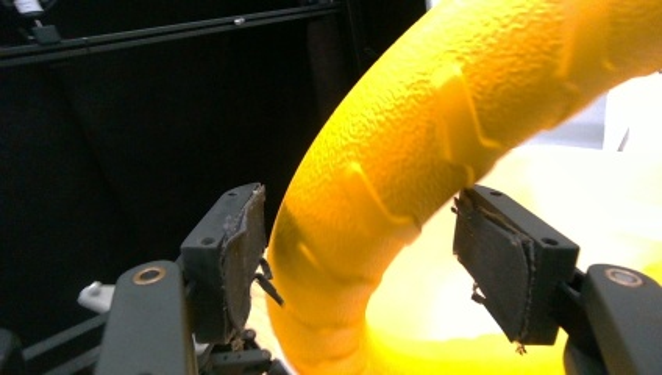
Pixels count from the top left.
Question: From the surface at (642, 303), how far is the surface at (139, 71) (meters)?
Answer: Straight line: 1.185m.

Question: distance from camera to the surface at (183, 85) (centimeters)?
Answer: Depth: 108.9cm.

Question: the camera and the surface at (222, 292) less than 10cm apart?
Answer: yep

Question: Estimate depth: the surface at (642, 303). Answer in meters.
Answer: It's 0.061m away.

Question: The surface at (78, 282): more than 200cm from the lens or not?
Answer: nope

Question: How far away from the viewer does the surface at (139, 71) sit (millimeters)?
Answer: Roughly 1001mm from the viewpoint.

